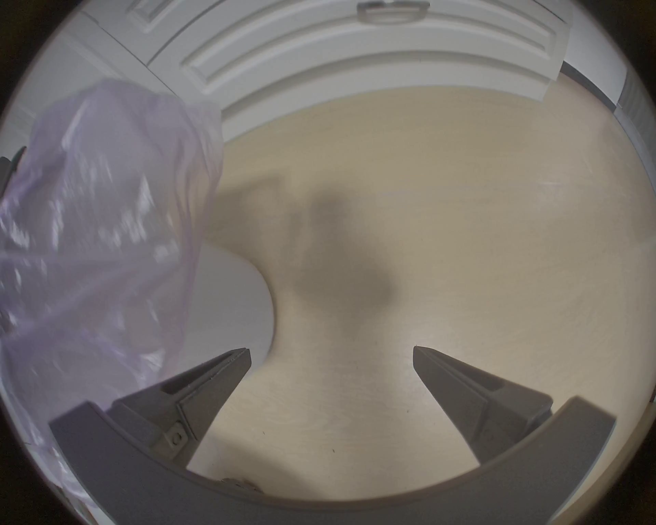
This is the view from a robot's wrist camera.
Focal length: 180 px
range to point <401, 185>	0.204 meters
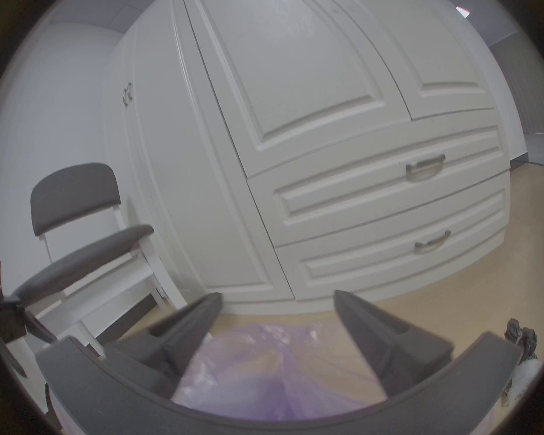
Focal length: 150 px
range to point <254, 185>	0.353 meters
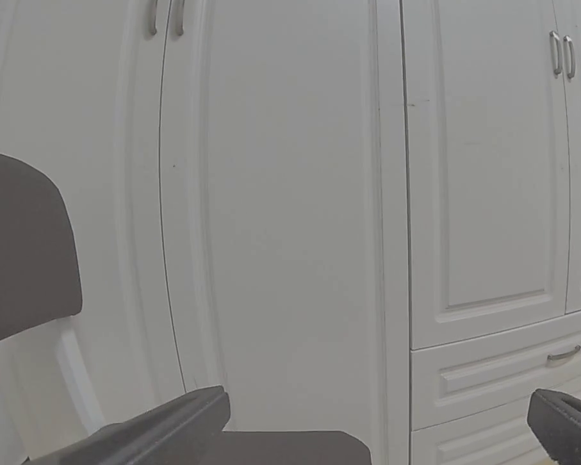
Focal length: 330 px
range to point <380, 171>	0.528 meters
